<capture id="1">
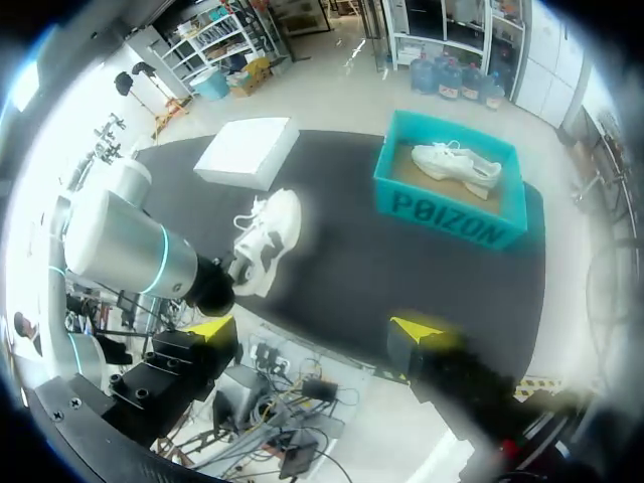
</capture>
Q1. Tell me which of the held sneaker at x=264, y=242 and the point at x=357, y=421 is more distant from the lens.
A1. point at x=357, y=421

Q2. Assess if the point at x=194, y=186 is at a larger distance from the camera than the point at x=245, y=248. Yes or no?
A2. Yes.

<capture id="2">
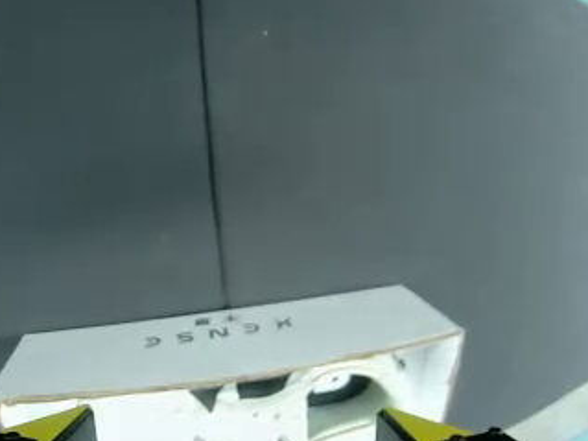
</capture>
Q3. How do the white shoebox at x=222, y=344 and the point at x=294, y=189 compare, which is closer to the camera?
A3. white shoebox at x=222, y=344

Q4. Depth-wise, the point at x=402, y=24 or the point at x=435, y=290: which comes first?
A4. point at x=402, y=24

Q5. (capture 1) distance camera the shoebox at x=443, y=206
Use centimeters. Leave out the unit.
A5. 41.8

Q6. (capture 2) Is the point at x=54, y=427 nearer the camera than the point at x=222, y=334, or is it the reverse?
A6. point at x=54, y=427

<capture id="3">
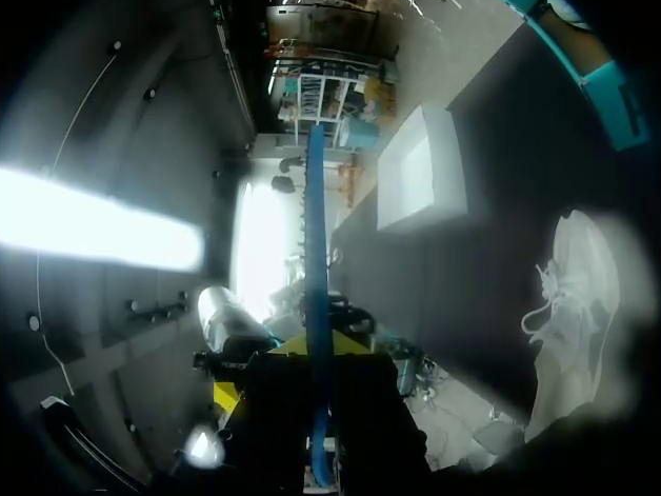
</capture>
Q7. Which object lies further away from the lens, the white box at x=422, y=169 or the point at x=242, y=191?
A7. point at x=242, y=191

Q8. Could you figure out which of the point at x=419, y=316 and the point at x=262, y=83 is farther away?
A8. point at x=262, y=83

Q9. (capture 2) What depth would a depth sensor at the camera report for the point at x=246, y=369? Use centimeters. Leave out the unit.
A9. 24.7

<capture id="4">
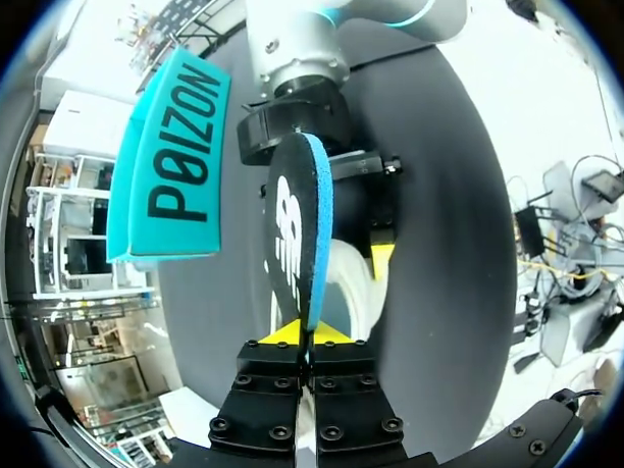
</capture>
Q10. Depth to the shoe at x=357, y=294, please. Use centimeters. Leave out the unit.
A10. 15.1

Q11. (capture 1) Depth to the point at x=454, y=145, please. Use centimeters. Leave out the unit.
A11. 48.4

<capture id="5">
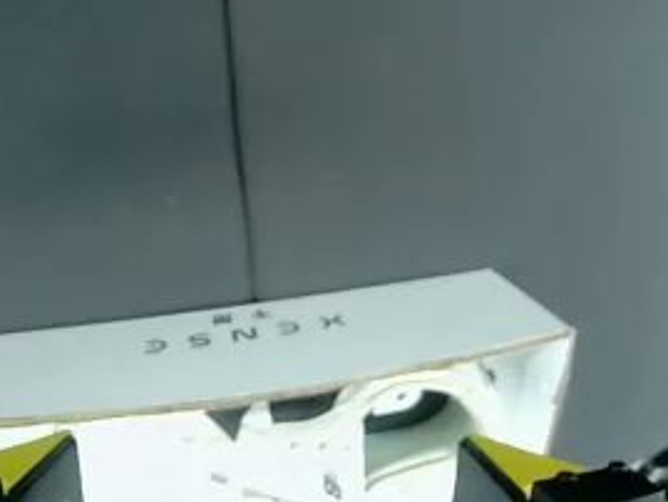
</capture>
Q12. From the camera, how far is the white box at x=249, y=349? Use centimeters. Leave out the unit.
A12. 29.0

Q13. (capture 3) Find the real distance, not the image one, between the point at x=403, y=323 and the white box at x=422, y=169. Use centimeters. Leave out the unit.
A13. 52.0

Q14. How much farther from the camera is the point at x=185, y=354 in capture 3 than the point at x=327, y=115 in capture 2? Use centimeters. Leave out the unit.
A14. 253.0

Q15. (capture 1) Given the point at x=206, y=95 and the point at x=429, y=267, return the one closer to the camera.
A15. point at x=429, y=267

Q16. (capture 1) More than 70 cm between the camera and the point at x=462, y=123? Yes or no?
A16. Yes.

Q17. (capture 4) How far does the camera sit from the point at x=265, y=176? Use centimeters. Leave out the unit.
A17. 29.4

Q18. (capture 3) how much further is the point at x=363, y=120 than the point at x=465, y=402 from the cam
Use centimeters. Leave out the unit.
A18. 227.2

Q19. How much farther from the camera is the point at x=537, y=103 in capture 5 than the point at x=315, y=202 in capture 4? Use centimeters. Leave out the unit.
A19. 27.2

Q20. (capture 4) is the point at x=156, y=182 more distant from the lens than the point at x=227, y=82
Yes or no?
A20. No.

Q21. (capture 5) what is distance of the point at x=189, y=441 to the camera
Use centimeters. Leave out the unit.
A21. 26.8

